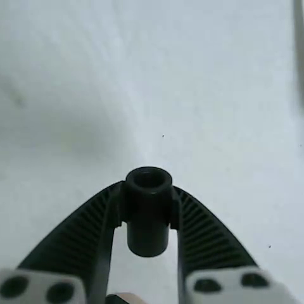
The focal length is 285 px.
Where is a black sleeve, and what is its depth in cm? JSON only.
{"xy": [149, 212], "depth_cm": 12.5}
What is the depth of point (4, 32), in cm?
16.3
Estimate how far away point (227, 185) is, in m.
0.189
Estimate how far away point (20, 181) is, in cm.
18.8
